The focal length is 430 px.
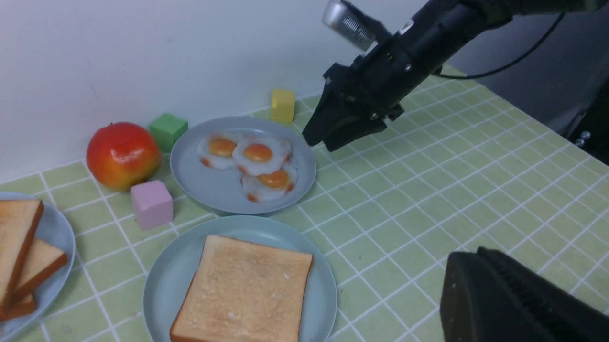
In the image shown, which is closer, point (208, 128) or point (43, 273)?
point (43, 273)

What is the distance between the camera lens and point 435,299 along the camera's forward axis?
1.552 ft

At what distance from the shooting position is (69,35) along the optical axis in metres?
0.451

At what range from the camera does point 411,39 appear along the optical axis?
0.419 meters

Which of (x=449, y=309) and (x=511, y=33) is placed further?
(x=511, y=33)

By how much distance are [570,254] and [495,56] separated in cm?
66.5

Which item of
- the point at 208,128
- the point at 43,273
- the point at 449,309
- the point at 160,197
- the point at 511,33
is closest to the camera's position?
the point at 449,309

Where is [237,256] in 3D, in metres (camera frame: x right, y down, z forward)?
(-0.069, 0.089, 0.448)

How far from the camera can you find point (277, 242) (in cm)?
48.7

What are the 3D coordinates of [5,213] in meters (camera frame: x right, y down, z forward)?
(-0.279, 0.040, 0.406)

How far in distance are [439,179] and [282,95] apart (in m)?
0.265

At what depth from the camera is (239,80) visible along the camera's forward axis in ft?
2.055

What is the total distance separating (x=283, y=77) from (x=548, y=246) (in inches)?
17.46

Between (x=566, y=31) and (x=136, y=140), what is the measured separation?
130.7cm

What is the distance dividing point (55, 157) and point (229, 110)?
9.33 inches

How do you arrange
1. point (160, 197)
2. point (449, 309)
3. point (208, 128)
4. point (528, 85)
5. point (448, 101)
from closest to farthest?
point (449, 309), point (160, 197), point (208, 128), point (448, 101), point (528, 85)

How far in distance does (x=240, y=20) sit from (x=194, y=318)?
0.374 m

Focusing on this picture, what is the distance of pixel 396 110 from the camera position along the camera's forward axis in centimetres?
45.4

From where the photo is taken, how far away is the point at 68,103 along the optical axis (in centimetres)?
49.4

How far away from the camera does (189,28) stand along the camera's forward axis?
1.738 ft

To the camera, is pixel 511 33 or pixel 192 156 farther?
pixel 511 33

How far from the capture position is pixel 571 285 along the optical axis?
51.8 cm

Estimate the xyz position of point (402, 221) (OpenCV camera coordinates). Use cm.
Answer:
(12.6, 6.6, 55.3)
